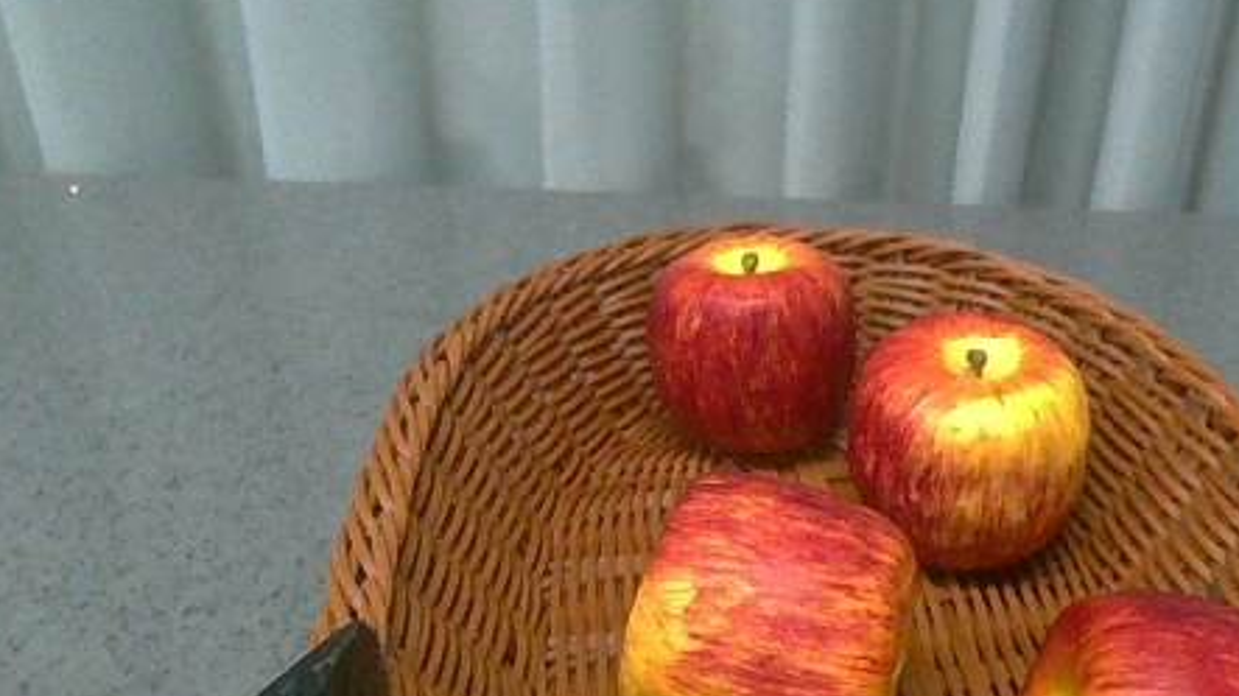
[request] Is the yellow-red apple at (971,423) too wide to fit in the gripper, which opens to 15 centimeters?
(A) Yes
(B) No
[reply] (B)
[request] In which horizontal direction must the yellow-red apple be translated to be centred in the frame?
(A) right
(B) left
[reply] (B)
